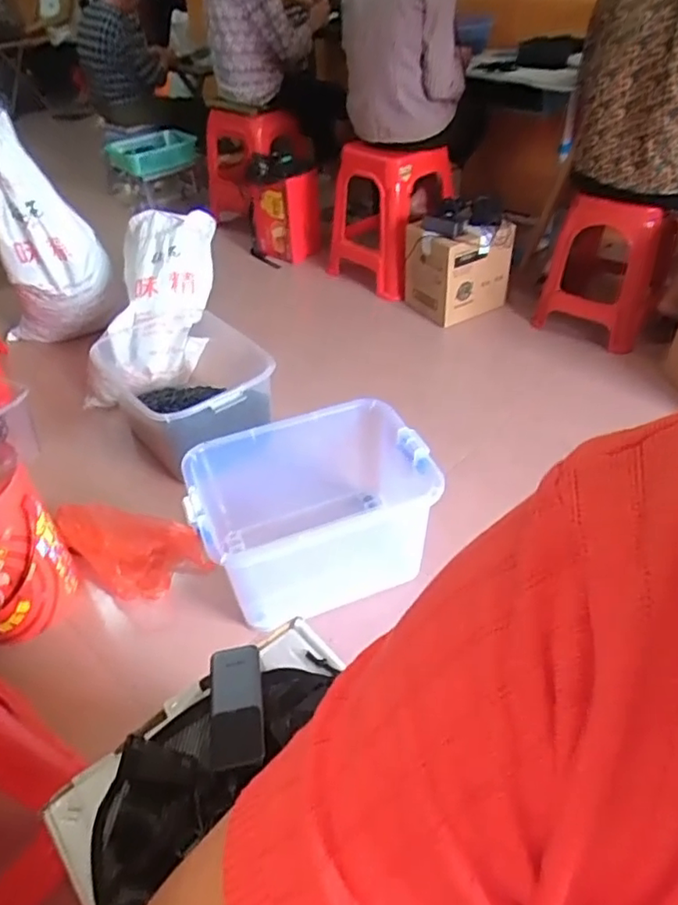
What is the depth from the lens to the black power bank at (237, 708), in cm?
62.9
